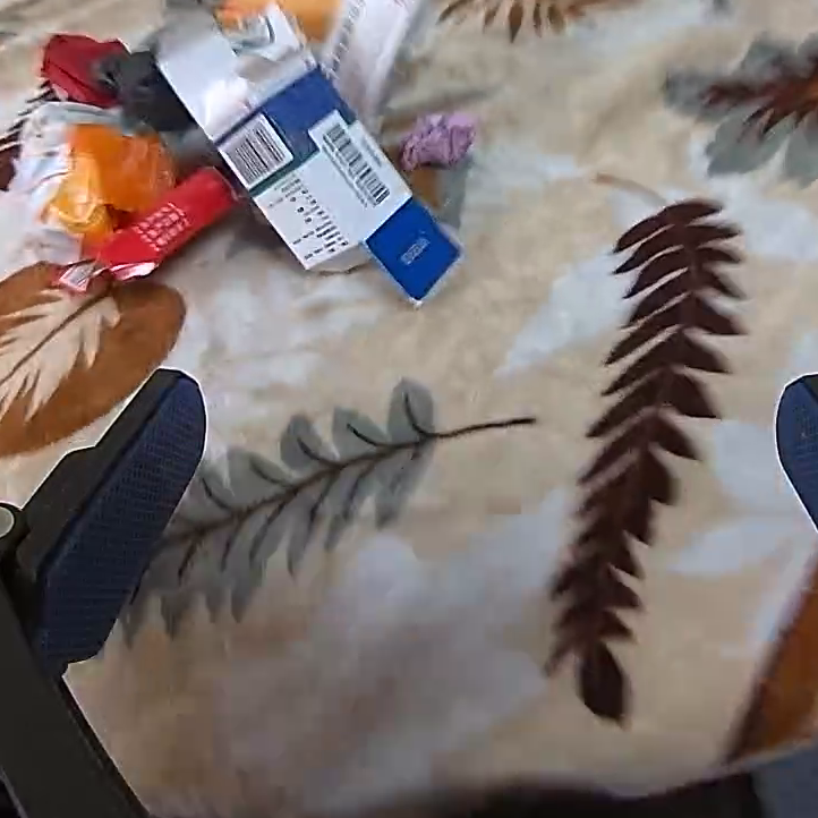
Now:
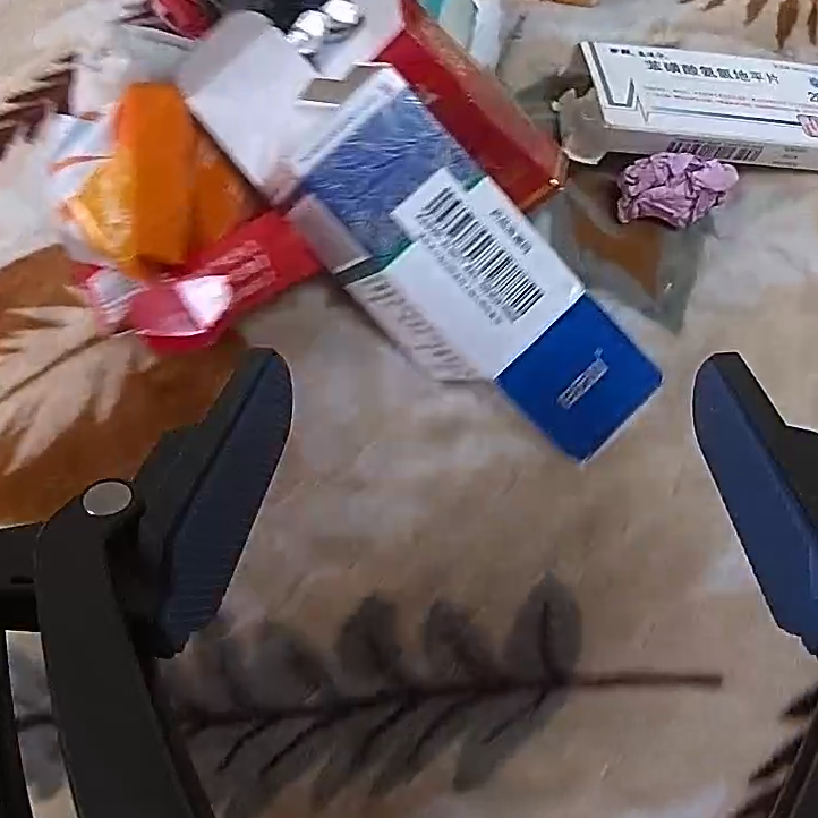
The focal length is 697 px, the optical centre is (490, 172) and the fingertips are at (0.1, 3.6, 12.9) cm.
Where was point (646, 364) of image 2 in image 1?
[448, 242]
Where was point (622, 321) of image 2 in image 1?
[431, 215]
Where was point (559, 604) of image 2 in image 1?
[414, 393]
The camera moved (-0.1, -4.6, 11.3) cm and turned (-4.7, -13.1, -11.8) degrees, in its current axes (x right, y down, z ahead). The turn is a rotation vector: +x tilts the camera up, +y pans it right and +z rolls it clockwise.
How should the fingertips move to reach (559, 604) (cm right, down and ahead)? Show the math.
Same point in image 1: (414, 393)
Lens distortion: too large to triangulate
Depth ≈ 14.8 cm
Right of the camera ≈ 1.7 cm
Down from the camera ≈ 10.7 cm
From the fingertips = (right, down, depth) − fingertips = (1.7, 10.7, 14.8) − (0.1, 3.6, 12.9) = (1.6, 7.1, 1.9) cm
Between the fingers? no
